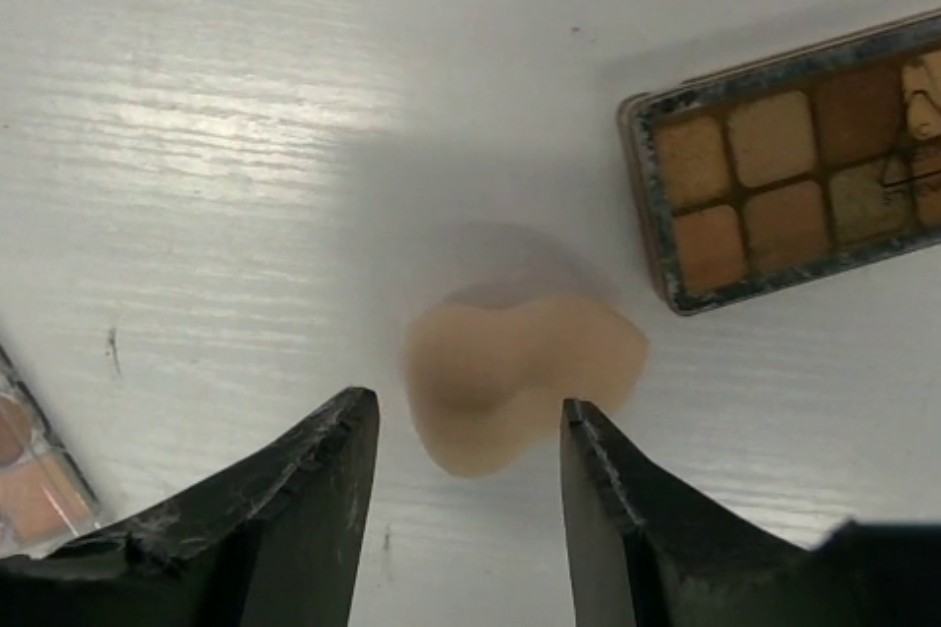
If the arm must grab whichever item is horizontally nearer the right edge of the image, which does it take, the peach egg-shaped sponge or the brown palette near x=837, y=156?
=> the brown palette
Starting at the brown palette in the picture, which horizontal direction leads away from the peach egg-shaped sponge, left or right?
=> right
